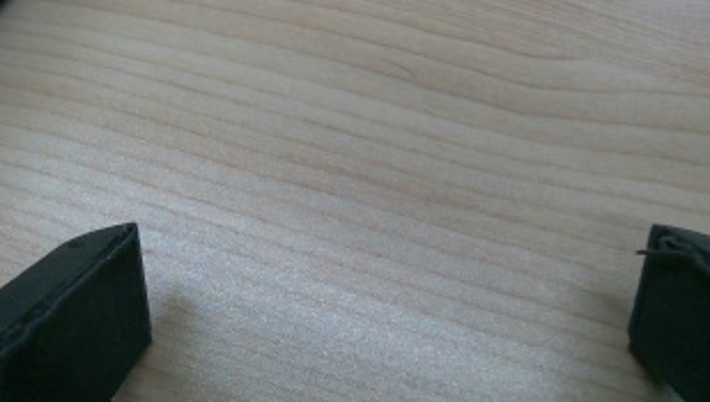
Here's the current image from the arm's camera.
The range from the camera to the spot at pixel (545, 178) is 11.2 cm.
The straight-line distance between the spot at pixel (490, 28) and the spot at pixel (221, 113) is 7.3 cm.
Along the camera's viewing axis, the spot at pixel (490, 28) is 13.2 cm out.
